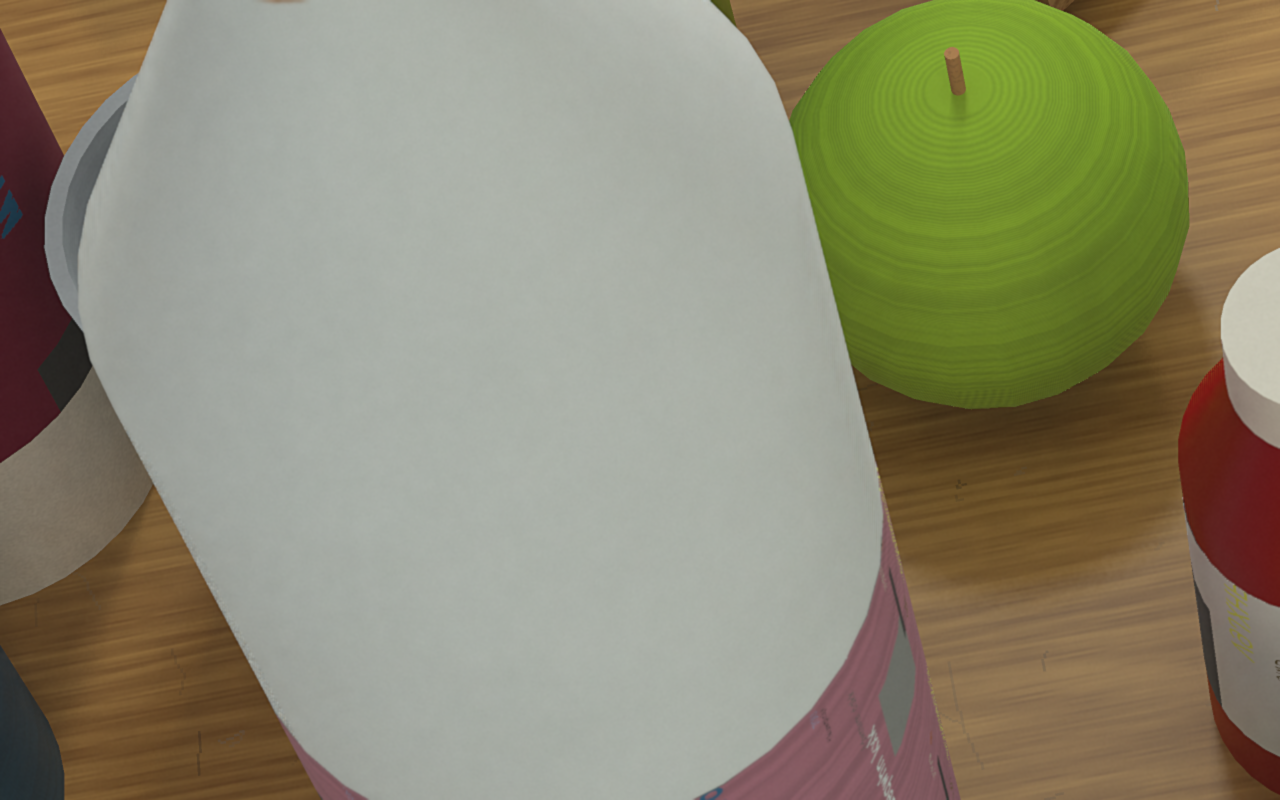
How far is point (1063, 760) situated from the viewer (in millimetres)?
709

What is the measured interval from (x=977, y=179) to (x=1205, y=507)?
0.09 m

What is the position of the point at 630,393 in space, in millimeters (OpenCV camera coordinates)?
(-1, -1, 476)

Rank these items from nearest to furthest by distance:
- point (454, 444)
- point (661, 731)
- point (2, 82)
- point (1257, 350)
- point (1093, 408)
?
point (454, 444), point (661, 731), point (1257, 350), point (2, 82), point (1093, 408)

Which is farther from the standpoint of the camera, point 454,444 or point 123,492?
point 123,492

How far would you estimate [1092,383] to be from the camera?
74.8 centimetres

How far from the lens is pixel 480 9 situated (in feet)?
1.49

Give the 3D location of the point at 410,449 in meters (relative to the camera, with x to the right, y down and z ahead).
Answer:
(-0.026, 0.006, 0.473)

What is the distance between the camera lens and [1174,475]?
2.411ft

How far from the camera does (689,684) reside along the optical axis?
1.707 ft

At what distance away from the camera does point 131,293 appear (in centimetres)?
48.5

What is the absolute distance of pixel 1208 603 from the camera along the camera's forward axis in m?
0.66

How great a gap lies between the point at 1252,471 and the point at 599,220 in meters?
0.19

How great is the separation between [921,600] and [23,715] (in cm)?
15.6

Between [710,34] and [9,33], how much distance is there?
1.199 ft

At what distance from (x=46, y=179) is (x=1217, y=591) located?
21.0 cm

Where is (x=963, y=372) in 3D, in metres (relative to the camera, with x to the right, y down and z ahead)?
(0.055, -0.005, 0.713)

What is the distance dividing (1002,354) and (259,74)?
27.6 cm

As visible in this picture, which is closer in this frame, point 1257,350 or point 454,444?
point 454,444

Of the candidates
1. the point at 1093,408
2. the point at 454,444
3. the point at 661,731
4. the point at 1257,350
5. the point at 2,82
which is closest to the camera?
the point at 454,444

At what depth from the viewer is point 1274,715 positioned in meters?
0.67

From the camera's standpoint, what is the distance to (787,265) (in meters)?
0.49

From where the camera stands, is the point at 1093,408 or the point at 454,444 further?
the point at 1093,408
